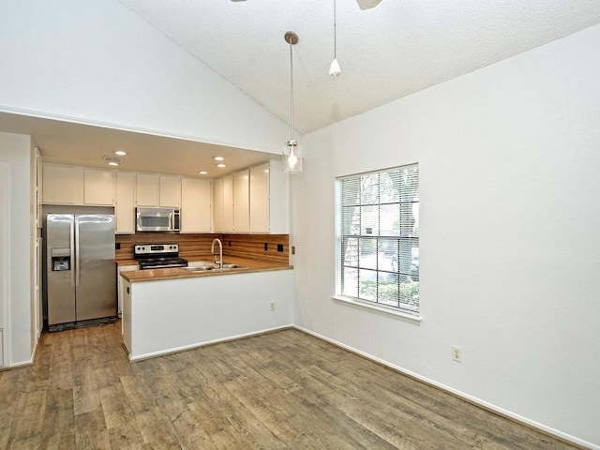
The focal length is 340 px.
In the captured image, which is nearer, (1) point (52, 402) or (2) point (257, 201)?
(1) point (52, 402)

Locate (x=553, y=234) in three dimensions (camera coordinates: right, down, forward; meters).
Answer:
(1.66, 0.06, 2.23)

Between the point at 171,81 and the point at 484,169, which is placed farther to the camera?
the point at 171,81

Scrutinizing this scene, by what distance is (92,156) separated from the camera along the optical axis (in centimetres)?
437

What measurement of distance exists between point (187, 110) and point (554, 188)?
10.9ft

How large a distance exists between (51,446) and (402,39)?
3.73 meters

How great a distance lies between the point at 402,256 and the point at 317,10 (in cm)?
222

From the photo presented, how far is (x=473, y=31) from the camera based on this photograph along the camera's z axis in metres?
2.36

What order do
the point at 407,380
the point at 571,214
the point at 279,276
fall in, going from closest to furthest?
the point at 571,214 < the point at 407,380 < the point at 279,276

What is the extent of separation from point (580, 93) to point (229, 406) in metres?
3.24

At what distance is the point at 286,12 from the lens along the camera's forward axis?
9.19 ft

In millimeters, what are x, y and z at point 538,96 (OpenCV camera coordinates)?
(1605, -867, 2297)

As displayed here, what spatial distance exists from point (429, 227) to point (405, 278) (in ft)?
1.90

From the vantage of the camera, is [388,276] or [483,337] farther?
[388,276]

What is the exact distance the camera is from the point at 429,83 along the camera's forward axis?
292cm

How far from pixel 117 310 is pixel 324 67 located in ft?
14.9

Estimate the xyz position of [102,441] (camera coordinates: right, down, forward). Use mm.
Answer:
(-1288, 1410, 2229)

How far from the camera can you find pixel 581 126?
83.6 inches

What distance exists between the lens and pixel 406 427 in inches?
92.3

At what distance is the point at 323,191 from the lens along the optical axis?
4.11 metres

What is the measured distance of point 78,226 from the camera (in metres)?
4.78

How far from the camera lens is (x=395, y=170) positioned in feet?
10.8

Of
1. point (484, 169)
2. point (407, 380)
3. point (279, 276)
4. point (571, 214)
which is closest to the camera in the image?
point (571, 214)
